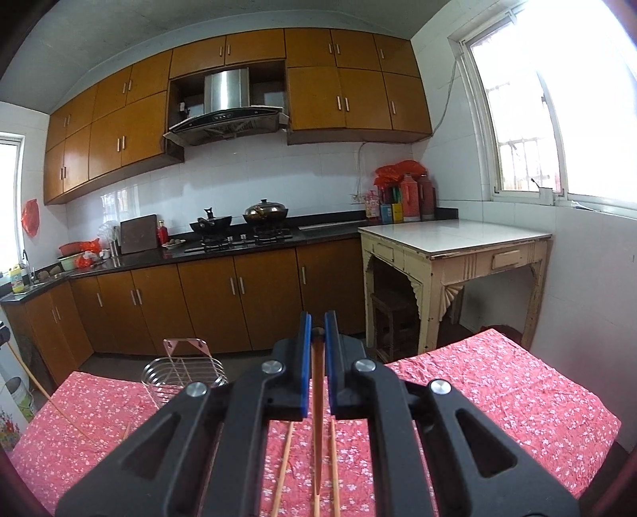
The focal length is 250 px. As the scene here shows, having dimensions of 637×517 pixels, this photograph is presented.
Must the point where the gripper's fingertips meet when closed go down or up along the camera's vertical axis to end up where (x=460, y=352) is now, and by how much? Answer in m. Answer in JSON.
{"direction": "down", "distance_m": 0.185}

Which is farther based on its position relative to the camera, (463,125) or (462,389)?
(463,125)

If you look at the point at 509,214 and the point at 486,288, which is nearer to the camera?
the point at 509,214

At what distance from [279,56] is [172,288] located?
5.873 feet

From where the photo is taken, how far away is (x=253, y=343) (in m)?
1.538

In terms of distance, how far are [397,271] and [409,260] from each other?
0.709m

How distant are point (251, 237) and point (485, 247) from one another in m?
1.388

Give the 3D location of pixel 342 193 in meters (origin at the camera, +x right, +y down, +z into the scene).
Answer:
(0.204, -0.547, 1.985)

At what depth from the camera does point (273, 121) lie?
1.537m

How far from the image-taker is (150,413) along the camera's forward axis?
334mm

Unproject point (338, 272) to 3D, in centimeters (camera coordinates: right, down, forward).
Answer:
(12.7, 7.8, 151.4)

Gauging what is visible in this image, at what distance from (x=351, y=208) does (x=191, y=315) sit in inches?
58.60

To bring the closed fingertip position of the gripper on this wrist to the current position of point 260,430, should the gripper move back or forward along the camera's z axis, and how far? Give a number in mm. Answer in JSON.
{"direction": "back", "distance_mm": 77}

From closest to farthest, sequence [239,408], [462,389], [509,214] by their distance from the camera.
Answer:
1. [239,408]
2. [462,389]
3. [509,214]

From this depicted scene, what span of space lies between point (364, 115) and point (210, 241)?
1404 millimetres

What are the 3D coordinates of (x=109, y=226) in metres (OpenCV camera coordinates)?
(-1.909, -0.299, 1.622)

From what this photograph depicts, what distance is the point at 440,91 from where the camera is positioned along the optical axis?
135.9 centimetres

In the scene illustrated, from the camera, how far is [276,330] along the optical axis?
1541 mm

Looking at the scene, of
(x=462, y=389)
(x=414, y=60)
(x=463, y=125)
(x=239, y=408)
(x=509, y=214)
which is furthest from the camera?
(x=414, y=60)

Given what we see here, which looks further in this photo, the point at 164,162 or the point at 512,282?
the point at 164,162

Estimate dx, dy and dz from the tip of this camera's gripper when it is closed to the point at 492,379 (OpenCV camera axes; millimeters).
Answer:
(360, 211, 234)

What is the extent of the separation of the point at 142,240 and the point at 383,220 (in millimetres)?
2029

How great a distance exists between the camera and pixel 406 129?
1584 mm

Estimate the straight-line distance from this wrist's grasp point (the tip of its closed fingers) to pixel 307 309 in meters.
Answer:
1.440

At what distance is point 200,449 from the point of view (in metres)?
0.048

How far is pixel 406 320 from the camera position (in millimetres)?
1138

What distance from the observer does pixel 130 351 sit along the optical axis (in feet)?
4.575
